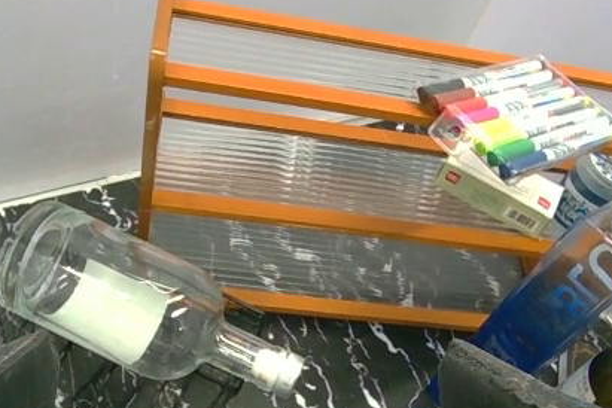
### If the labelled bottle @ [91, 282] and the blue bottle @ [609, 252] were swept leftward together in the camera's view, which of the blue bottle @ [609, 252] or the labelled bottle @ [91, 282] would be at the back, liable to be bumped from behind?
the blue bottle

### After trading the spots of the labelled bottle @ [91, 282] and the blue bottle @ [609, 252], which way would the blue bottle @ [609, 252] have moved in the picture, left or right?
left

